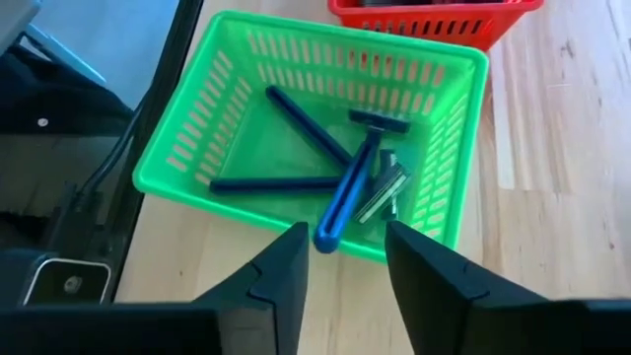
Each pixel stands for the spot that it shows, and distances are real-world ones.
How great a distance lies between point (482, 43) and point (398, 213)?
4.67 inches

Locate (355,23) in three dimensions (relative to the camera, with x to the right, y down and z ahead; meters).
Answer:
(0.018, -0.085, 0.175)

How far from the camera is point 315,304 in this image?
17.8 cm

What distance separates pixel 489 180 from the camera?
189 millimetres

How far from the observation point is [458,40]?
0.194 meters

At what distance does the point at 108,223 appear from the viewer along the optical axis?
202 millimetres

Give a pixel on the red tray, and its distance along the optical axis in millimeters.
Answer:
(434, 18), 171 millimeters

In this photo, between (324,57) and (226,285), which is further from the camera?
(324,57)

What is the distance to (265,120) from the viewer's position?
0.710 feet

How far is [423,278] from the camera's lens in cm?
7.6

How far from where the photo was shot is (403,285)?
3.45 inches

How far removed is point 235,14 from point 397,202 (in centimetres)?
14.1

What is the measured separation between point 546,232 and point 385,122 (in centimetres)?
10.9

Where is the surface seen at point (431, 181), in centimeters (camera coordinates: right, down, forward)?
(5.7, 0.3, 16.8)

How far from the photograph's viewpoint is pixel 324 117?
0.211m

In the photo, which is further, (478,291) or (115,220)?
(115,220)

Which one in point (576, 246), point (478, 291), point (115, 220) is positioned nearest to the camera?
point (478, 291)

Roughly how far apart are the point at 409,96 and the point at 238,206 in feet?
0.403
